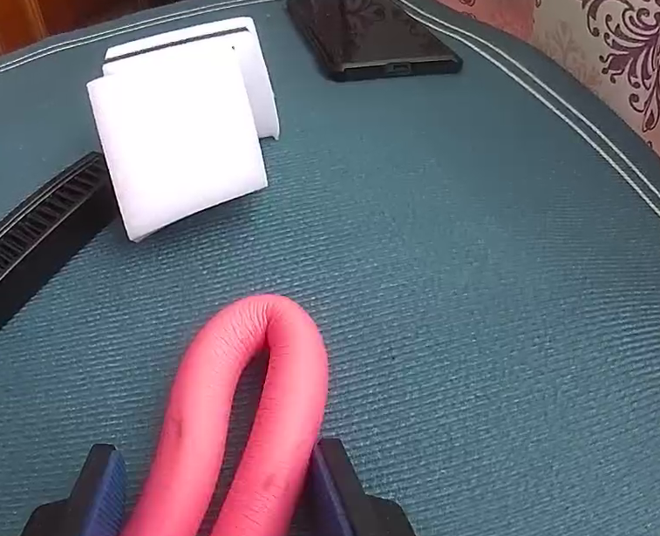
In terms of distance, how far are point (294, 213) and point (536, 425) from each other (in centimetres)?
10.8

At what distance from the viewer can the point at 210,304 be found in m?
0.158

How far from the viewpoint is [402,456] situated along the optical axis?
0.403 feet

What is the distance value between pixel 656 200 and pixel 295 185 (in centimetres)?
15.6

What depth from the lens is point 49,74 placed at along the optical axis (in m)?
0.322

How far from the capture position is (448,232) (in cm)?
18.1

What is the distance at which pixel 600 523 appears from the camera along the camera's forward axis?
10.8 centimetres

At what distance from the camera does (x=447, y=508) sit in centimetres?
11.3

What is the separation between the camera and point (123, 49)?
0.608 feet

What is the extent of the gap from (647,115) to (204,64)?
0.741ft

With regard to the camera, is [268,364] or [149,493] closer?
[149,493]

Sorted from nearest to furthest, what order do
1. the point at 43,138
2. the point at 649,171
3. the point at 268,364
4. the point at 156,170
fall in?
the point at 268,364
the point at 156,170
the point at 649,171
the point at 43,138

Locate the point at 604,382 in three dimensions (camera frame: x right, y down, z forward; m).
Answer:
(0.080, 0.029, 0.136)

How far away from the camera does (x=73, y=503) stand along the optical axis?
0.080 meters

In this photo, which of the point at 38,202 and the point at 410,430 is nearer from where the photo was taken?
the point at 410,430

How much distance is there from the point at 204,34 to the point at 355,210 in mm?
88

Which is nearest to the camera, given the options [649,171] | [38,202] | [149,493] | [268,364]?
[149,493]

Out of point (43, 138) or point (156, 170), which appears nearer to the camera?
point (156, 170)

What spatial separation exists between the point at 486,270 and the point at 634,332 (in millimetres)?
53

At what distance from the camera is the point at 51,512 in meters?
0.078

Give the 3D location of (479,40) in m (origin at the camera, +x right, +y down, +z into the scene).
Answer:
(0.102, -0.145, 0.314)

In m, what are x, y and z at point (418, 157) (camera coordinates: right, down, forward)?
(0.037, -0.045, 0.216)

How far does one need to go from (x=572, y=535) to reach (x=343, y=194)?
0.138 m
